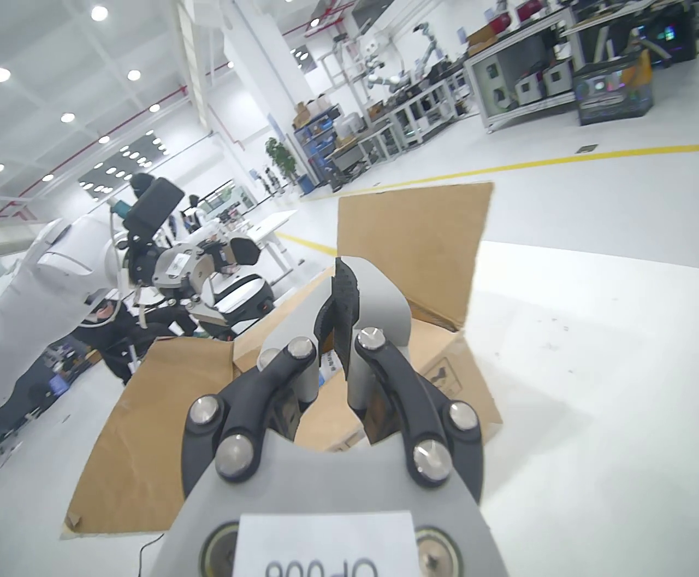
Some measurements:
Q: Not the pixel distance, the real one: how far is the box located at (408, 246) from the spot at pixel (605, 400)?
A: 263 millimeters.
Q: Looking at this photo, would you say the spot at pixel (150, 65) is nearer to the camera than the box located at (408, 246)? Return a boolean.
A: False
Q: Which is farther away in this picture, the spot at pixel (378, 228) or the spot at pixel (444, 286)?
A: The spot at pixel (378, 228).
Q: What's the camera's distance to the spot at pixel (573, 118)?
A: 2260 millimeters.
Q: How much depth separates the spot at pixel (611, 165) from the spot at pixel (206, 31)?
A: 3472 millimeters.
